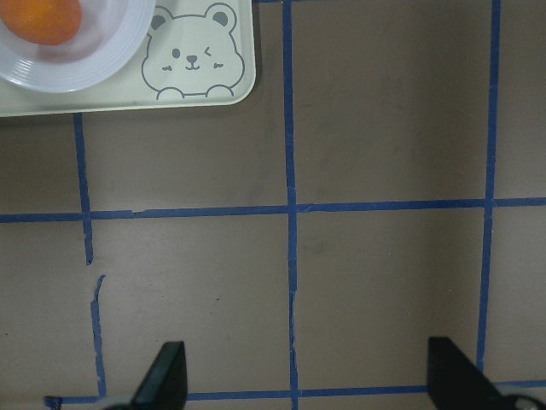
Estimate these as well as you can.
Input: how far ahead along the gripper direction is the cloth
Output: I can't find the cloth in this picture.
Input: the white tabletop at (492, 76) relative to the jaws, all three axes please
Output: I don't see the white tabletop anywhere in the frame.
